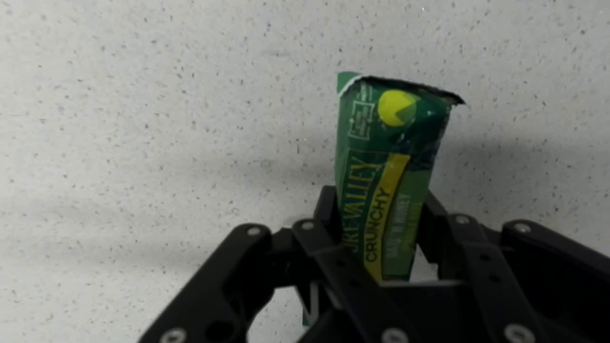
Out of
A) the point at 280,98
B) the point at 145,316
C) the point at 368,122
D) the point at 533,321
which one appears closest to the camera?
the point at 533,321

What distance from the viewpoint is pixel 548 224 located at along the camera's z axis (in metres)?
0.261

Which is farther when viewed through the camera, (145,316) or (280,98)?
(145,316)

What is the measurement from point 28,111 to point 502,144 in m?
0.312

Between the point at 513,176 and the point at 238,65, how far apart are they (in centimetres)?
20.4

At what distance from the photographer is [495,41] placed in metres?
0.216

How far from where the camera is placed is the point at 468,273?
0.300 feet

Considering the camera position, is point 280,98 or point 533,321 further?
point 280,98

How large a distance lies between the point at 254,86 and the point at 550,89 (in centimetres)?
19.2

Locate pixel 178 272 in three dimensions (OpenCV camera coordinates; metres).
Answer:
(-0.099, 0.080, 0.265)

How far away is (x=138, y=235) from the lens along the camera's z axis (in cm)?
25.3

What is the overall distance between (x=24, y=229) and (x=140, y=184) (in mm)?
94

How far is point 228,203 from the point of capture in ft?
0.809

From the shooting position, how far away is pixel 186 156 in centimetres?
23.4

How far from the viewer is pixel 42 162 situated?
0.763 feet

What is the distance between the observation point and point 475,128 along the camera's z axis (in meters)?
0.234

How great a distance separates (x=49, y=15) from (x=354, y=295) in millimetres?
234

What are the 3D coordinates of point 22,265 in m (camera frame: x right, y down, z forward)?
(-0.212, 0.073, 0.258)

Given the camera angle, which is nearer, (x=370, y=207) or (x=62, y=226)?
(x=370, y=207)

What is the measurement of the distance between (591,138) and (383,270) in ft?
0.644

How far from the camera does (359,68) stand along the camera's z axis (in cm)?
21.9

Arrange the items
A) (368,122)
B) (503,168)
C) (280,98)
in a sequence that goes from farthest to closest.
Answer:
(503,168)
(280,98)
(368,122)

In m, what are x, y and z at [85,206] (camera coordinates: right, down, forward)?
(-0.156, 0.028, 0.244)
